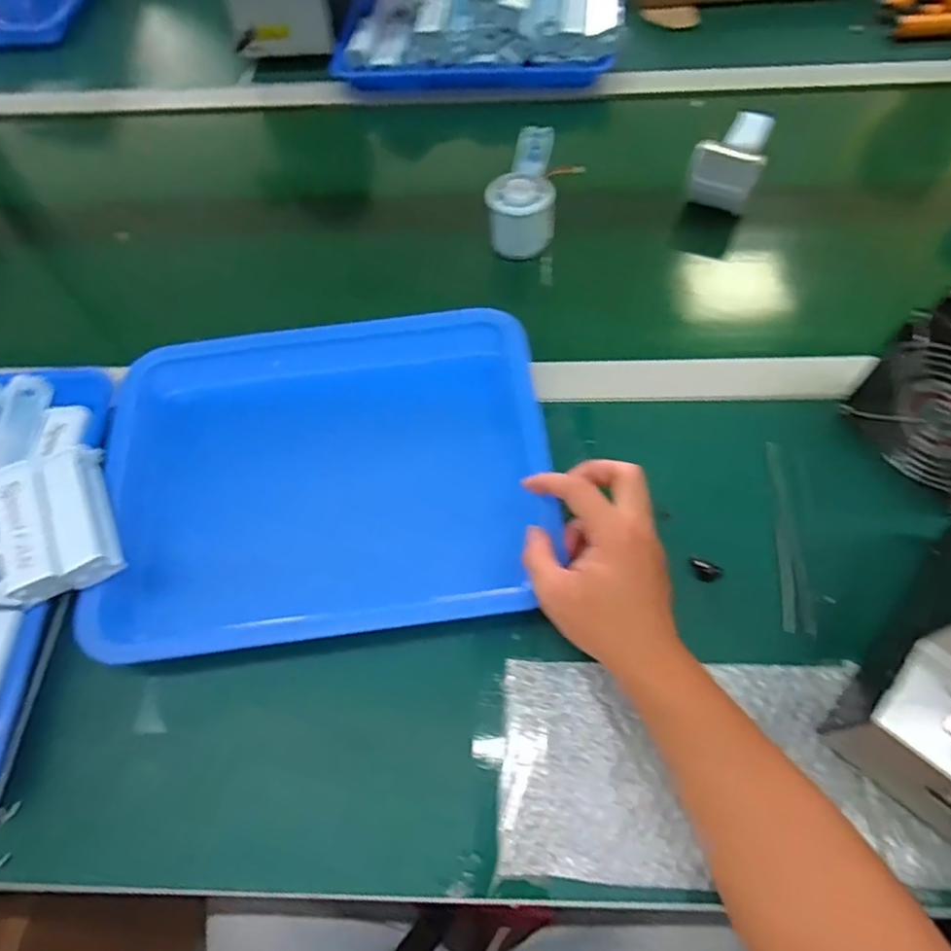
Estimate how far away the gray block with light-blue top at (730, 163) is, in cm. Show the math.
Opposite edges: (744, 110), (714, 209)
Actual span ≈ 10.4 cm
Span in the image = √((744 - 714)² + (209 - 110)²) = 103 px
Focal length ≈ 630 px
Depth = focal length · actual span / span in the image = 630 · 10.4 / 103 = 63.6 cm
